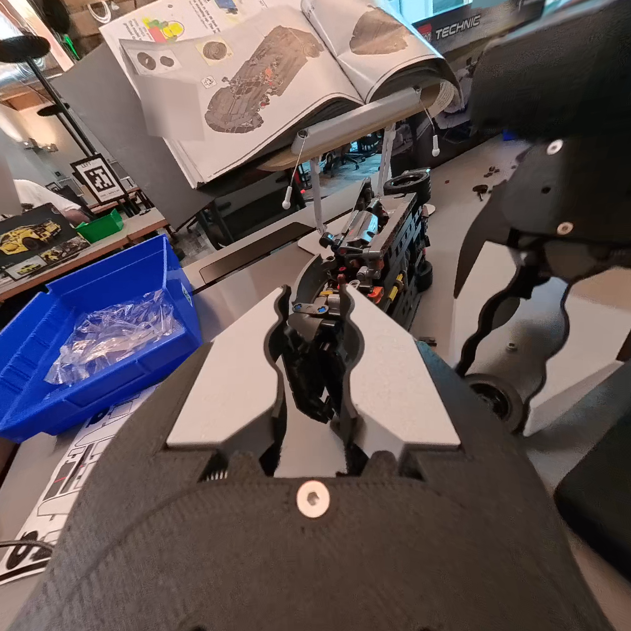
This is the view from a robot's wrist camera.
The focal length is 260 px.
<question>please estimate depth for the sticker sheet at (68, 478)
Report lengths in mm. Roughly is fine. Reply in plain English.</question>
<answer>Close to 255 mm.</answer>
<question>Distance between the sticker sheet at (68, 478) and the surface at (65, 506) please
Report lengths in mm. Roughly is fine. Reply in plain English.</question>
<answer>I get 31 mm.</answer>
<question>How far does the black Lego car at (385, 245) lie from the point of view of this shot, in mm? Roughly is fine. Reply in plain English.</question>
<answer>About 183 mm.</answer>
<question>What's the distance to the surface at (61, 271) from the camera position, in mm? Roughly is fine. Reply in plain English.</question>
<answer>Looks like 1348 mm.</answer>
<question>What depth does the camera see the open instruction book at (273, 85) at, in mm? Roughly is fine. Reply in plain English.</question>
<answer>The depth is 336 mm.</answer>
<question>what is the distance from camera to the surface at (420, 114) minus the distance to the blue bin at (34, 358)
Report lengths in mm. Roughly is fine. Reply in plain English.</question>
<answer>233 mm behind.</answer>
